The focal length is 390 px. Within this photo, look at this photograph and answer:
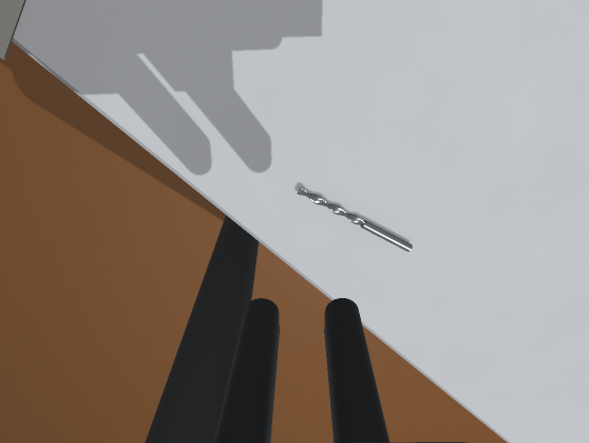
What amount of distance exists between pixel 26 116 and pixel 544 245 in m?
1.06

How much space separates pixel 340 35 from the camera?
0.13 meters

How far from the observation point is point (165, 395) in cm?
43.4

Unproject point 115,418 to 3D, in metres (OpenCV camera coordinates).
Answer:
(-0.571, 0.626, 1.267)

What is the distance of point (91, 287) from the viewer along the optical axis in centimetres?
108.0

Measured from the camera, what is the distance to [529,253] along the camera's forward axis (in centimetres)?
16.6

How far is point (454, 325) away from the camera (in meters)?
0.18

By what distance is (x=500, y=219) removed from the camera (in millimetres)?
160

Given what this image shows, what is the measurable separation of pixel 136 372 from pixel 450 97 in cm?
128.7

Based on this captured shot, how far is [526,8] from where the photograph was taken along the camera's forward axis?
13.0 centimetres

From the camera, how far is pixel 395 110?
0.465 feet

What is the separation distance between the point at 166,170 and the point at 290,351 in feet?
2.10

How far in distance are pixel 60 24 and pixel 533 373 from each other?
0.816 ft

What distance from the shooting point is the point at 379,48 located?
0.13 m

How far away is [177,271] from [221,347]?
61.8cm

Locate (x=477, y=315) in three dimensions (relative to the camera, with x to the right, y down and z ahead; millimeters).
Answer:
(84, 43, 178)

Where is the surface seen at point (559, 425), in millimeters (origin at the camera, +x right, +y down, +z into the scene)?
(144, 110, 208)

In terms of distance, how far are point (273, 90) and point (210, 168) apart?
3.7 centimetres
